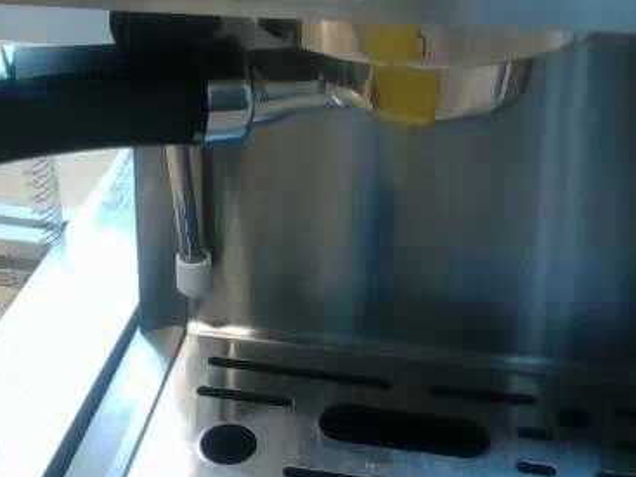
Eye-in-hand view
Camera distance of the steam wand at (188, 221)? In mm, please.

361

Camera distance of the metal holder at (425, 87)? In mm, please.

262

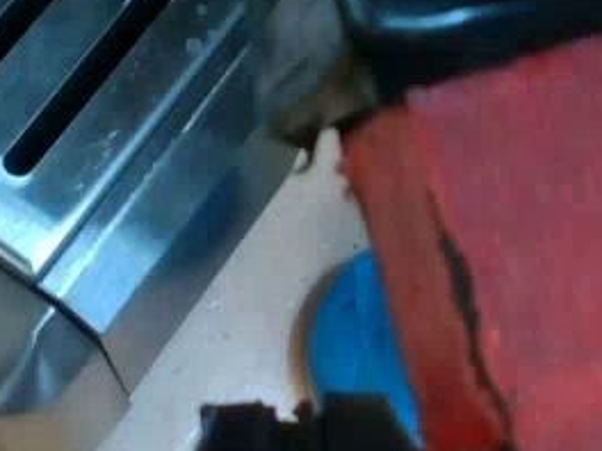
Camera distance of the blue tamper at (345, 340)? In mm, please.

275

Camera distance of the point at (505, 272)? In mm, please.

100

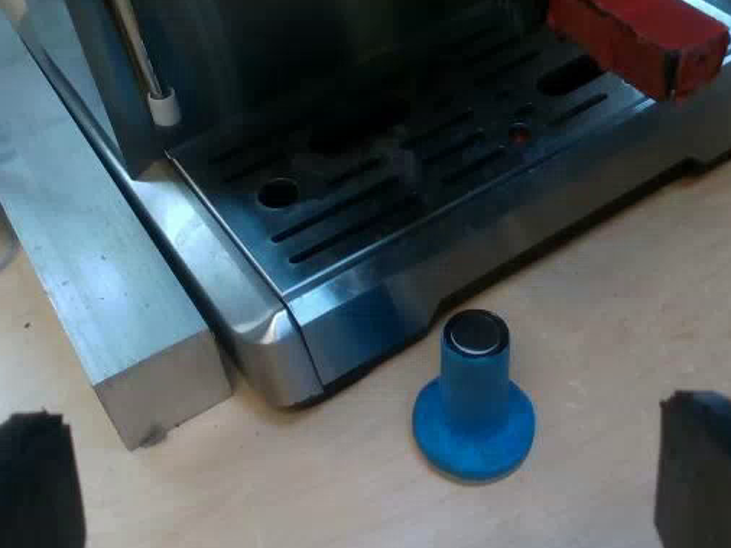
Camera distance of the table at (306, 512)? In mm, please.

356

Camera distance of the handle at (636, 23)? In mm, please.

226

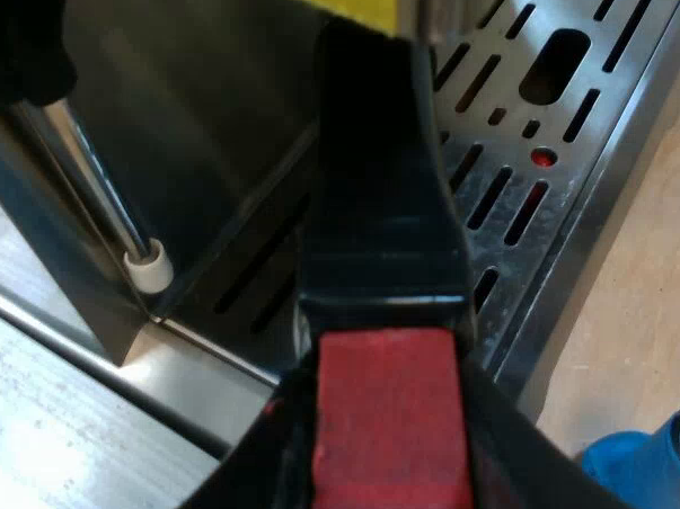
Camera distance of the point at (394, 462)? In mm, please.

84

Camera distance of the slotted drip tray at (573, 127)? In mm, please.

294

